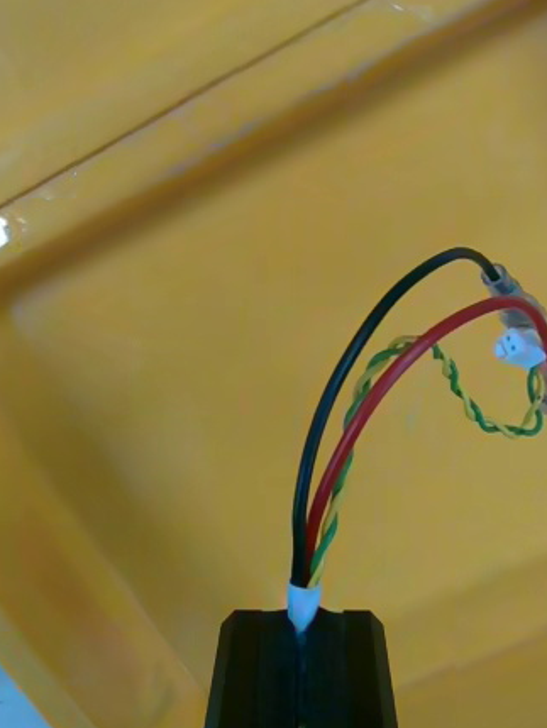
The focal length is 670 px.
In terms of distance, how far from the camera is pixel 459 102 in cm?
24.5

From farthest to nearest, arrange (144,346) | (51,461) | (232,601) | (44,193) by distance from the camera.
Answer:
(232,601) > (51,461) > (144,346) > (44,193)

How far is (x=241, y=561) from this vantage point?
1.056 feet

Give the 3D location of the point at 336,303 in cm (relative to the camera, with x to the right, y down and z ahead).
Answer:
(2.6, -2.5, 27.6)

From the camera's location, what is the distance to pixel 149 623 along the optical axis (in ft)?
1.094

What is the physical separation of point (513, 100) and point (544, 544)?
7.82 inches

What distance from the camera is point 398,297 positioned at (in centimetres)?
27.2

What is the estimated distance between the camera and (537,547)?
12.27 inches

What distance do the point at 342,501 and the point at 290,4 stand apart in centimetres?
20.9

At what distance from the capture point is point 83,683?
0.283m

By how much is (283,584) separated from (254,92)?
229 millimetres

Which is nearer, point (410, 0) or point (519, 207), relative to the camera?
point (410, 0)

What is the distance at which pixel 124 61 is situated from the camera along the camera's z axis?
248mm

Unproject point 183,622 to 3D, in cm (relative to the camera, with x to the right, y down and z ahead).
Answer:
(-4.3, 12.3, 33.4)

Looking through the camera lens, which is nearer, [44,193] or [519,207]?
[44,193]

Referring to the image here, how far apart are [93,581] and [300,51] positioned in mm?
246

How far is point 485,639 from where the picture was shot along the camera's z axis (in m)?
0.329

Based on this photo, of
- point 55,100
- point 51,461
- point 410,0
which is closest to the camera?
point 410,0

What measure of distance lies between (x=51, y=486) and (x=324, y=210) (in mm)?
174

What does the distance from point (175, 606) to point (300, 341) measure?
147 mm

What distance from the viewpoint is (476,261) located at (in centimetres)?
26.5

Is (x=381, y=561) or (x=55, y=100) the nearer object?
(x=55, y=100)

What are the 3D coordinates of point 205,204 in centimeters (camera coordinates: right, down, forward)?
(-2.7, -6.4, 26.4)
